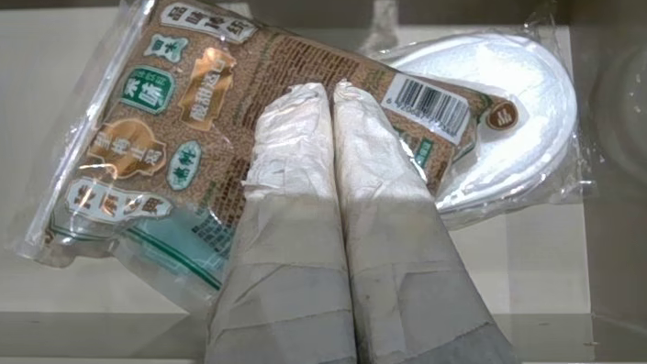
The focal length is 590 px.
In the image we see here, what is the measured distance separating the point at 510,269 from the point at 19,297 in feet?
1.117

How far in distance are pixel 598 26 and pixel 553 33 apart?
0.135 ft

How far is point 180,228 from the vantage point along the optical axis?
336 mm

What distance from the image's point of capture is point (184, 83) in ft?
1.146

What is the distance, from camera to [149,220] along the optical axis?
0.338 m

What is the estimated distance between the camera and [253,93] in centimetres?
34.3

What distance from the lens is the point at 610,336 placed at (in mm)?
341

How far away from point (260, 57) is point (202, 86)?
0.039 metres

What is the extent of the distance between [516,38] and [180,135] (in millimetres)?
221

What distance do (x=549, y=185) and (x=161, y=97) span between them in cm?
25.9

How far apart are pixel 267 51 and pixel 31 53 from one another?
20.0cm

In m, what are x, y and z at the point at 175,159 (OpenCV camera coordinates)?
(-0.088, -0.014, 0.344)

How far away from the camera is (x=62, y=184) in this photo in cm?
35.1

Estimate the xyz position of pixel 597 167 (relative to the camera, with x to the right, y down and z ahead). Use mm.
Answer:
(172, -10, 387)

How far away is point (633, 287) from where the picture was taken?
1.155ft

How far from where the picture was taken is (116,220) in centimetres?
34.0

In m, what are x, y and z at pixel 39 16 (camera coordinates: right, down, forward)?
(-0.214, -0.125, 0.422)

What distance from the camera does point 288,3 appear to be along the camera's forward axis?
1.368 feet
